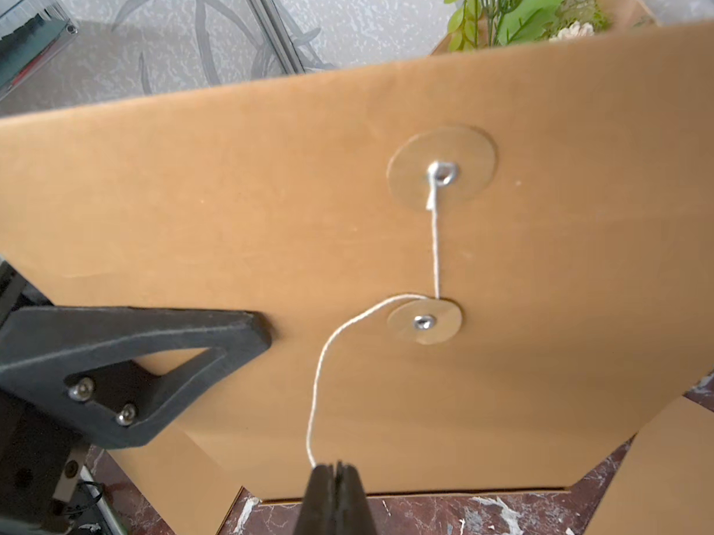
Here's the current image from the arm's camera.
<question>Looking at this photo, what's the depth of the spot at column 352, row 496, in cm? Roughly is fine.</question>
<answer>8 centimeters.</answer>
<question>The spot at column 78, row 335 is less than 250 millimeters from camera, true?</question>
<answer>Yes.</answer>
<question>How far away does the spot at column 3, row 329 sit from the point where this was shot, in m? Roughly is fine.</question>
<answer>0.11 meters.</answer>
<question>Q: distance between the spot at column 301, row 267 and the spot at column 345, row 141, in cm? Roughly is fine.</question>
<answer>4 centimeters.</answer>
